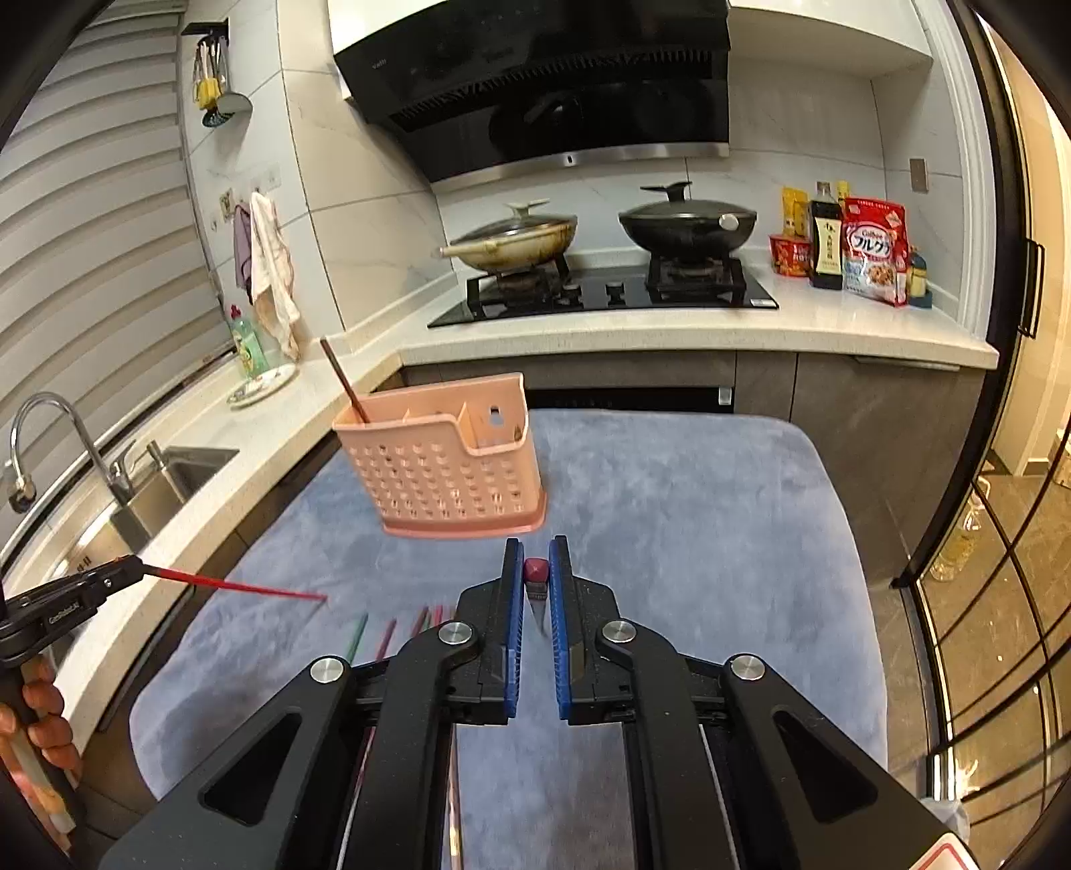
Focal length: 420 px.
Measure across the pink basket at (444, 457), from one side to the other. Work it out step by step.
Actual size ≈ 15.9 cm
Opposite edges: (428, 385), (449, 537)
Apparent size = √((449 - 428)² + (537 - 385)²) = 153 px
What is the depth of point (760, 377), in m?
0.67
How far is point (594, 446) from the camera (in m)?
0.52
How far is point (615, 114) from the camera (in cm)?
78.9
